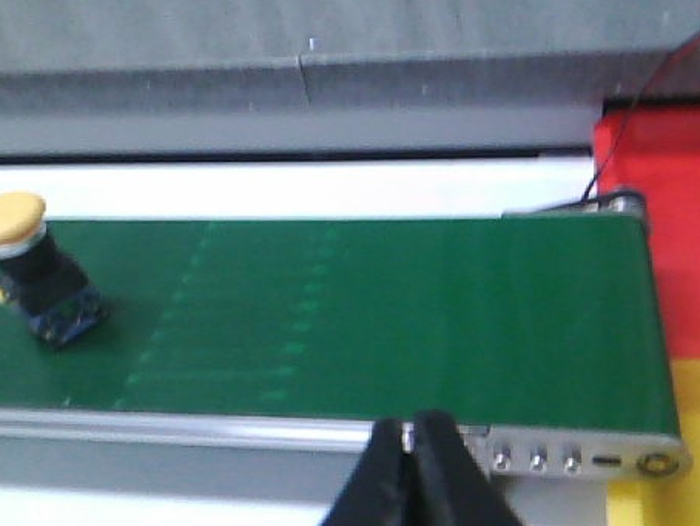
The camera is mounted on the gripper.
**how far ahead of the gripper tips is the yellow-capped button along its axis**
approx. 247 mm

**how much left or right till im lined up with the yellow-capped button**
194 mm to the left

